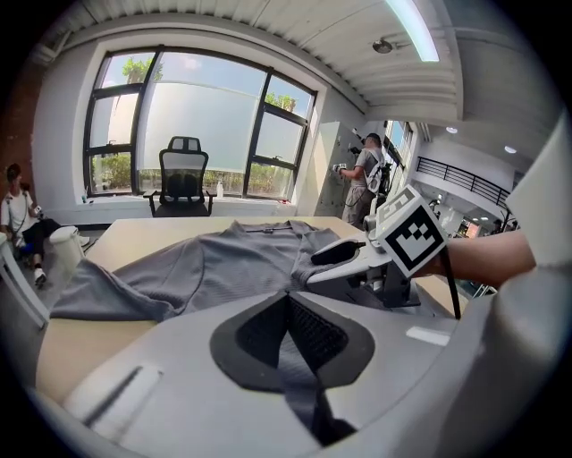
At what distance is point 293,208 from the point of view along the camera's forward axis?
2.338m

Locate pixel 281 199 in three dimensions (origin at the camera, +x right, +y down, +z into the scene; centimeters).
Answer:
(-5.6, -53.7, 257.8)

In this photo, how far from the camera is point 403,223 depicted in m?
0.107

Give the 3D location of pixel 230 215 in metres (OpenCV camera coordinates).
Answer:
(-0.808, -0.173, 1.941)

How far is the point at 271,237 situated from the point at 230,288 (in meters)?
0.204

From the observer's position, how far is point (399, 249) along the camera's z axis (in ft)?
0.371

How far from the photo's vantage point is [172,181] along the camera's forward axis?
1118 millimetres

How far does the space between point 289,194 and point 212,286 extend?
2.512 metres

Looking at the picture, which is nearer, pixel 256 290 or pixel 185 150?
pixel 256 290

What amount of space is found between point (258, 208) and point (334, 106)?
7.454 feet

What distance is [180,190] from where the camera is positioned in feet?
3.949

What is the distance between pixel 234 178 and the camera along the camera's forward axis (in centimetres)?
201.2

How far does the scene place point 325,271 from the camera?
183mm

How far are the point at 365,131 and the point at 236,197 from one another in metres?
3.117

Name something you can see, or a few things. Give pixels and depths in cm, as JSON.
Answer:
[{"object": "standing person", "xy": [363, 183], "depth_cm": 149.7}]

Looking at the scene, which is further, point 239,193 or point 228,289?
point 239,193

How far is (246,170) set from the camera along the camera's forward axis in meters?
1.970

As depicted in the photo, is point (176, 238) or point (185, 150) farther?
point (185, 150)
